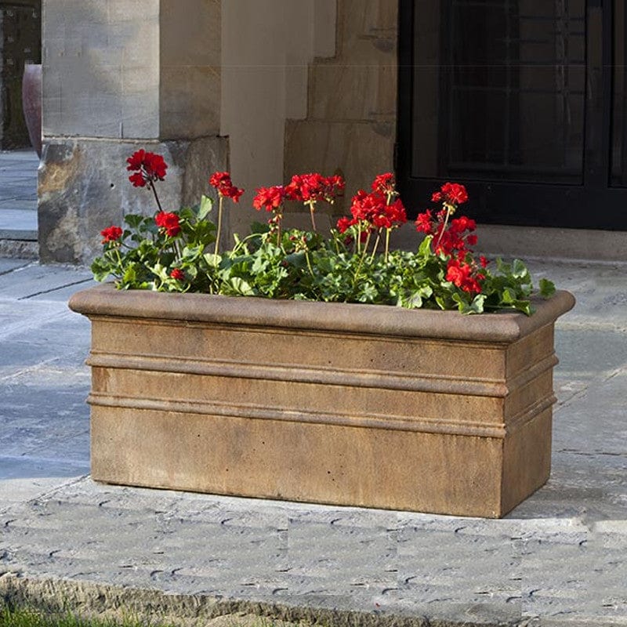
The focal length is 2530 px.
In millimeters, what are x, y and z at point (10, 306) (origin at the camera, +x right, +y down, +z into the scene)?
(-1563, -34, 13070)

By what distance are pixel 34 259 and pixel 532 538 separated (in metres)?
8.88

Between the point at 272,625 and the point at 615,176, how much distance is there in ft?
33.0

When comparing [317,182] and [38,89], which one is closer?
[317,182]

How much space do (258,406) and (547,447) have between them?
97 cm

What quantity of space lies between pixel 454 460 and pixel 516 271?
27.2 inches

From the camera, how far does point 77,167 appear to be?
14.7 meters

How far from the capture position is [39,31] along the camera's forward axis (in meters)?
32.8

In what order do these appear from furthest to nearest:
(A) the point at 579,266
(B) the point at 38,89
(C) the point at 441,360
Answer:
(B) the point at 38,89 > (A) the point at 579,266 > (C) the point at 441,360

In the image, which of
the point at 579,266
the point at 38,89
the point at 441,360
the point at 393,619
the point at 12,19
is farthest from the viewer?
the point at 12,19

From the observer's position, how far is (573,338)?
12.1 metres

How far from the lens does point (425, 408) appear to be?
23.7 ft

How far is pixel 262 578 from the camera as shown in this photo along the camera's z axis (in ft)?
21.1

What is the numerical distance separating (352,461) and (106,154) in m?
7.37

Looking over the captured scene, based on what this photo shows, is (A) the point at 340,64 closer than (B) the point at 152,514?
No

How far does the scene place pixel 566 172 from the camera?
16029mm

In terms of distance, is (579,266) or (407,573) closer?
(407,573)

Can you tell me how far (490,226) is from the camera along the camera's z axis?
53.7 feet

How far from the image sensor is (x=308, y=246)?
25.8 feet

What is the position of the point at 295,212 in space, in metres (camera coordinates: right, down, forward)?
(-0.12, -0.68, 17.12)

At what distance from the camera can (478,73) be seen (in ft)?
53.4

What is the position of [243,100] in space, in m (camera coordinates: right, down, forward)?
(-0.44, -1.33, 15.84)

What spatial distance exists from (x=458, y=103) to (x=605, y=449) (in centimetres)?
799
